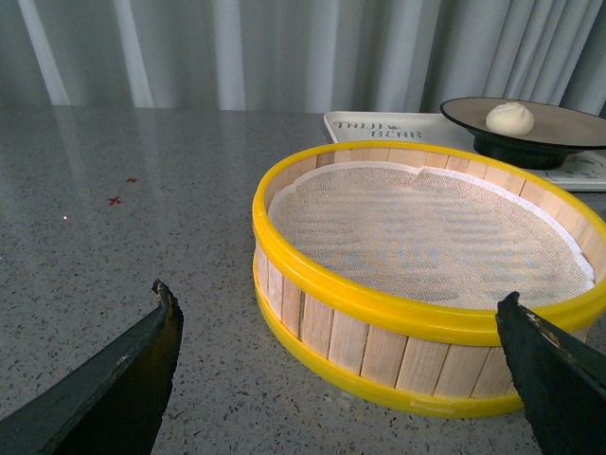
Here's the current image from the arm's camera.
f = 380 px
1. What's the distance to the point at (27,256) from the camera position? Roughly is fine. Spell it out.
Two hundred eighty-four millimetres
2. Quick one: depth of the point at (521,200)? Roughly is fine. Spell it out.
Two hundred ninety-four millimetres
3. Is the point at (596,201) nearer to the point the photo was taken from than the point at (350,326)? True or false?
False
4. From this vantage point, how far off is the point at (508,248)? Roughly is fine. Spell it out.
Two hundred sixty-eight millimetres
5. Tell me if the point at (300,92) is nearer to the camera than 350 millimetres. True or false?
False
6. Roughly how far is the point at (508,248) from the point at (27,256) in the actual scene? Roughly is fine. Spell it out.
Three hundred fifty-six millimetres
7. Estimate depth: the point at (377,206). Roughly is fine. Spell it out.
Three hundred eleven millimetres
